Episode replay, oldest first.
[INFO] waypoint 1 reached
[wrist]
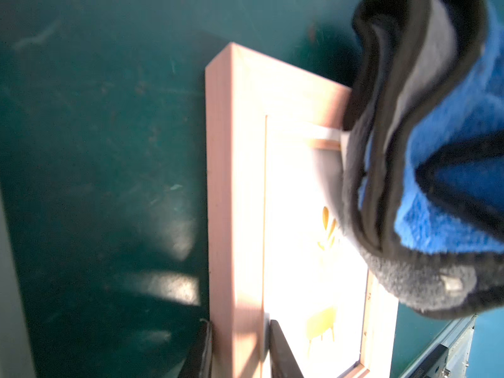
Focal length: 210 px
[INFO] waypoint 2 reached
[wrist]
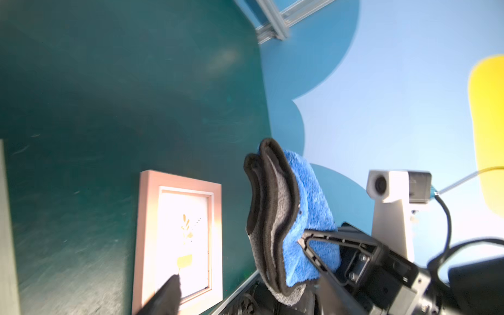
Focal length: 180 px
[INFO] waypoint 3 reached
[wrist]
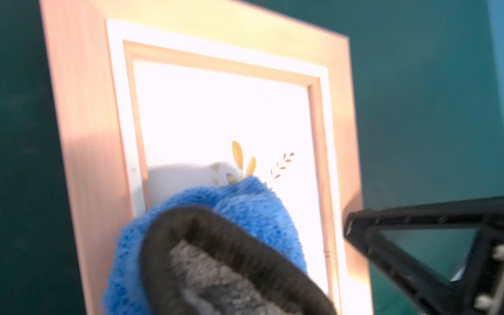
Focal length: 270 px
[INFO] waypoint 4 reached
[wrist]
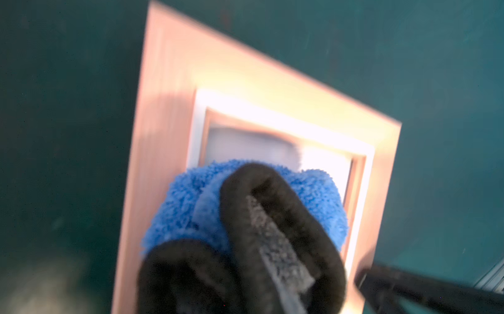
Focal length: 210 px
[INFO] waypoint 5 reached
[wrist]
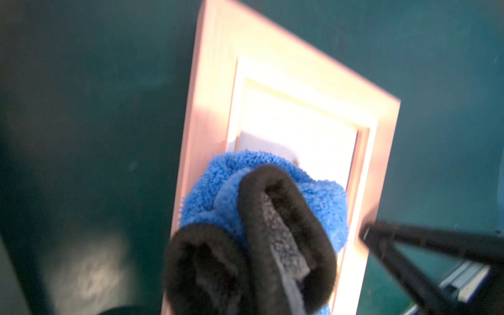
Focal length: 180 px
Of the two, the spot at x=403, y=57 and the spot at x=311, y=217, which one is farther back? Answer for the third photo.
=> spot at x=403, y=57
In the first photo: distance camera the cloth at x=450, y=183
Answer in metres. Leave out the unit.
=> 0.10
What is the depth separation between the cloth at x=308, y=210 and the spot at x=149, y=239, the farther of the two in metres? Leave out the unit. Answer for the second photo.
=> 0.03
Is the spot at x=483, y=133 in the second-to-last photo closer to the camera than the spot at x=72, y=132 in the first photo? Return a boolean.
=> false
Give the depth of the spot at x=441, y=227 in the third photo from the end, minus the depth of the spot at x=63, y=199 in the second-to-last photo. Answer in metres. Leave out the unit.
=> 0.05
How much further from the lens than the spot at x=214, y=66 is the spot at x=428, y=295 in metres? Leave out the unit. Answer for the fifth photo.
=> 0.02
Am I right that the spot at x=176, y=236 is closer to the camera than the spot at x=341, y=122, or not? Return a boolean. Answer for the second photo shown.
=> true
